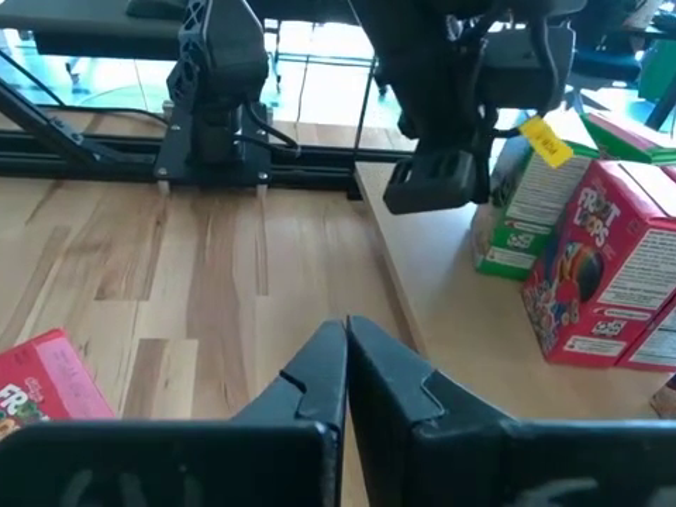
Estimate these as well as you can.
**Question:** please estimate depth for point (273, 448)
Measure in cm.
**Answer:** It's roughly 3.5 cm from the lens.

**Question:** What depth does the camera see point (610, 244) at, in cm?
**Answer:** About 27.5 cm from the camera.

**Question:** Which sits in front relative to the camera, point (57, 211) or point (202, 387)?
**Answer:** Should be point (202, 387).

**Question:** Please estimate how far point (610, 244) lies from point (597, 340). Measure in cm.
**Answer:** Looks like 6.9 cm.

**Question:** Need to know if point (149, 485) is further from the camera than point (379, 33). Write 1 for yes and 0 for no.
**Answer:** 0

**Question:** Find the distance between point (597, 340) and the camera. Measure in cm.
**Answer:** It's 30.6 cm away.

